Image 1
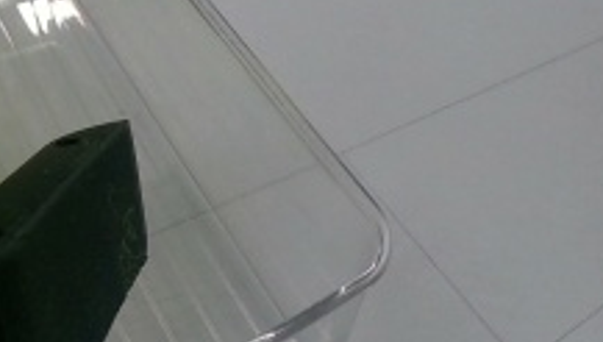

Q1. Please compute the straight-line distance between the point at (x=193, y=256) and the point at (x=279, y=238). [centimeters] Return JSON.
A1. {"answer_cm": 2.6}

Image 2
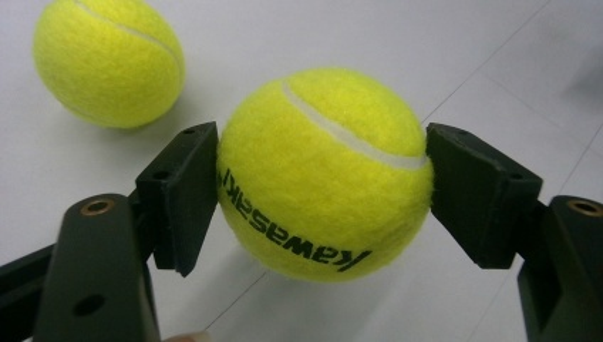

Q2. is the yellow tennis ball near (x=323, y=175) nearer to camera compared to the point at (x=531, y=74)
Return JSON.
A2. {"answer": true}

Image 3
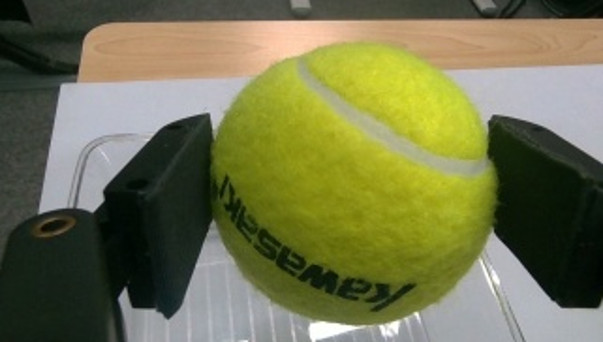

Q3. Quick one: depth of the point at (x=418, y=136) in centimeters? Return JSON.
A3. {"answer_cm": 8.4}

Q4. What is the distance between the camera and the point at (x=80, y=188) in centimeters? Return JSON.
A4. {"answer_cm": 16.4}

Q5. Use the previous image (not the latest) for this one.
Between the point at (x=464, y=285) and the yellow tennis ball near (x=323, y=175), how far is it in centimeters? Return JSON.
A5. {"answer_cm": 12.9}

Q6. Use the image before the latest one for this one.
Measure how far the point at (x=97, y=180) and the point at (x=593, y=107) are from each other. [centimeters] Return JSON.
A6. {"answer_cm": 34.7}

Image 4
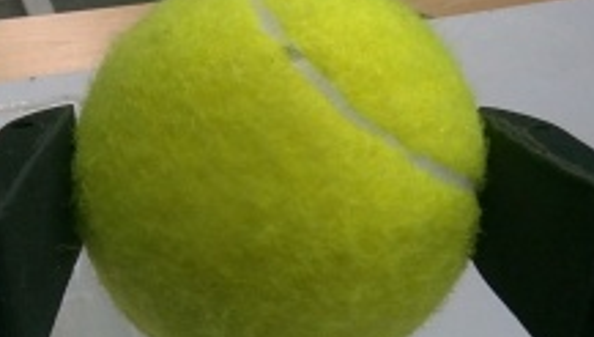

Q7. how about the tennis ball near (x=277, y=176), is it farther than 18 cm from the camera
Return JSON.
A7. {"answer": false}

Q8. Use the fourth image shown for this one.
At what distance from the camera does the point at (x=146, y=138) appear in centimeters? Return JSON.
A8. {"answer_cm": 8.5}

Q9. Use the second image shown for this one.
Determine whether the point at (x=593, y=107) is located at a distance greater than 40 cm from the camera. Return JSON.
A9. {"answer": false}

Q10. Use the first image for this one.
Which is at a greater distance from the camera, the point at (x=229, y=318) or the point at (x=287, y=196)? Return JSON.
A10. {"answer": "point at (x=287, y=196)"}

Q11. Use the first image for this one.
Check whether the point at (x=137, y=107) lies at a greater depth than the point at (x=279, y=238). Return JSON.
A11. {"answer": true}

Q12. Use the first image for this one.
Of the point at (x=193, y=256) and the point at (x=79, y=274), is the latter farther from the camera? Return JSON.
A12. {"answer": false}

